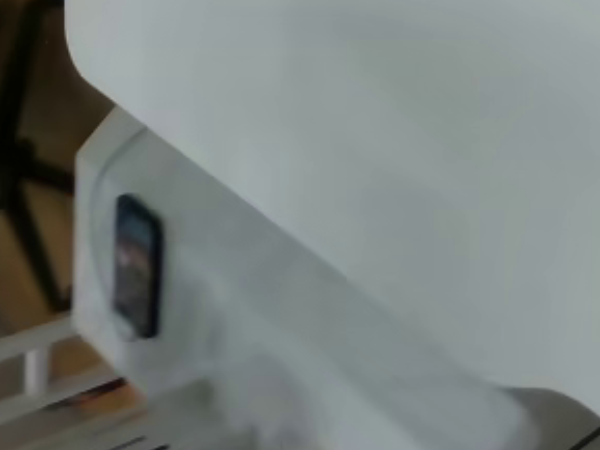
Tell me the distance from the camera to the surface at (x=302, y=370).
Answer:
106.9 cm
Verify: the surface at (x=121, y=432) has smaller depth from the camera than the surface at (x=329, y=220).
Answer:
no
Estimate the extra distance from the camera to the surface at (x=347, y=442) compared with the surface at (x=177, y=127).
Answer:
24.5 cm
